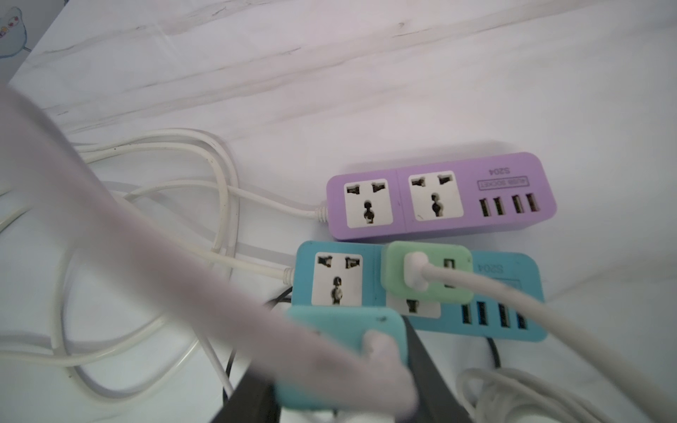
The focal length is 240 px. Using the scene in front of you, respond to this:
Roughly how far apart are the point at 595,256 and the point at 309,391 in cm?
23.1

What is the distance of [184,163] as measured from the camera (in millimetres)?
243

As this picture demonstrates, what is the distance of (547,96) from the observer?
0.708ft

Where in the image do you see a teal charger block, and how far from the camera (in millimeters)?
[340,330], 65 millimeters

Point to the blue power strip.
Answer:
(505,277)

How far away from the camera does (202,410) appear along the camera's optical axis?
178 millimetres

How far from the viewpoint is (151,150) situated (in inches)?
10.02

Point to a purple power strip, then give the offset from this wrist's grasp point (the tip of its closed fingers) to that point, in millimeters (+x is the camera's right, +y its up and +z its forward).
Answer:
[440, 197], offset (79, 54, 77)

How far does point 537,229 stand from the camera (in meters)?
0.185

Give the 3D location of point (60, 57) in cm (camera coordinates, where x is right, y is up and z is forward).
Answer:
(-37.0, 18.5, 32.2)

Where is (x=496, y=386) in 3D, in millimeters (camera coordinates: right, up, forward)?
(109, -113, 156)

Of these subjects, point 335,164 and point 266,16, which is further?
point 266,16

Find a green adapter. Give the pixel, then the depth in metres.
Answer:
(395, 271), 0.124 metres

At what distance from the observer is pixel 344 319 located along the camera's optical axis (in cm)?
6.6

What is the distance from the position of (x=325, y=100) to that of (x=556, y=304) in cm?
24.9

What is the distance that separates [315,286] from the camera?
0.161 metres

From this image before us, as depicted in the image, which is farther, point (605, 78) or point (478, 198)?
point (605, 78)

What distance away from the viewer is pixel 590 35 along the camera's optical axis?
0.230 meters

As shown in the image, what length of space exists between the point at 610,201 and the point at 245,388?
0.274 meters

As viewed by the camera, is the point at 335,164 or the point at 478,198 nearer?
the point at 478,198

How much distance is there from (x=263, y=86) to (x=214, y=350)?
0.793ft
